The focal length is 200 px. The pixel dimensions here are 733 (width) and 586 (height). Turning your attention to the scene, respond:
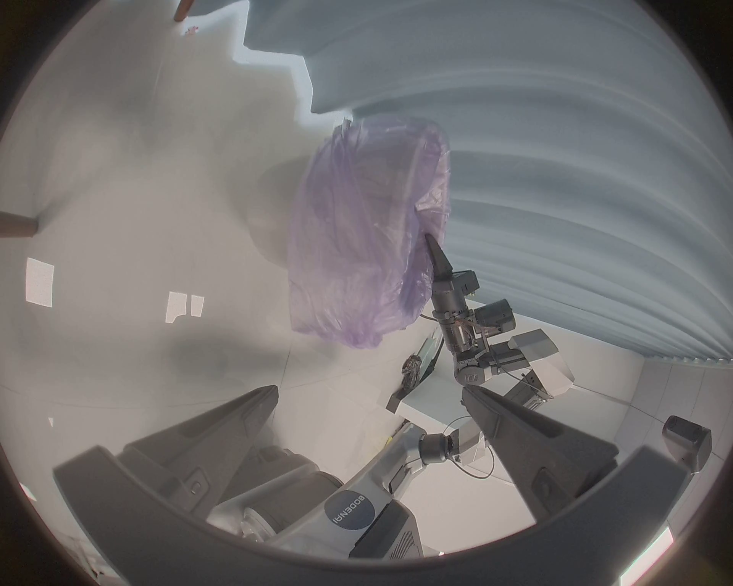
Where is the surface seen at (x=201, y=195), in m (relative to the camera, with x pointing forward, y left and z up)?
(0.263, 0.289, 0.174)

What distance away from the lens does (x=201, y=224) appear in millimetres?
280

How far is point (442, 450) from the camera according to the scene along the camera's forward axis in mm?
403

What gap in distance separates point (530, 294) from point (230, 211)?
1704mm

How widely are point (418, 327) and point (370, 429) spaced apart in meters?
0.90

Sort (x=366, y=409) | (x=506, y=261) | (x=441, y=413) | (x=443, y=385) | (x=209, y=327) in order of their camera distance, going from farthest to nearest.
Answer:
(x=443, y=385) > (x=441, y=413) > (x=366, y=409) > (x=506, y=261) > (x=209, y=327)

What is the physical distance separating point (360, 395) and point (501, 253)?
102.5 cm

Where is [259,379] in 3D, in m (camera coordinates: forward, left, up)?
(0.466, 0.284, -0.229)

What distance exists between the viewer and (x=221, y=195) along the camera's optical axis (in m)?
0.29

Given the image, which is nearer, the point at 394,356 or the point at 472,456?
the point at 472,456

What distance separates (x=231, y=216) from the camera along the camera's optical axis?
12.68 inches

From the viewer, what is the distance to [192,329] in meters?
0.30

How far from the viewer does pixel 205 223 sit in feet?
0.94

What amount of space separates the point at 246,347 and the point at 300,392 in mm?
292

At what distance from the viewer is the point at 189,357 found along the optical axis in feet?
1.00

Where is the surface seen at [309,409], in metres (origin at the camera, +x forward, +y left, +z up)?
(0.674, 0.215, -0.441)

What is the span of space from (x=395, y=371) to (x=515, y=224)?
1194mm

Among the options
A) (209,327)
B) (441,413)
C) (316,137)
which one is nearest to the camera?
(209,327)

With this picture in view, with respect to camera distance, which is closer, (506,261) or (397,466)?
(397,466)

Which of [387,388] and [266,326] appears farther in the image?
[387,388]

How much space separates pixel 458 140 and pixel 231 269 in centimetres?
53.0

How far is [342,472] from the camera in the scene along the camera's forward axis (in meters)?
1.21

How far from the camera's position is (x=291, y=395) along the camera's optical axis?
1.892 feet
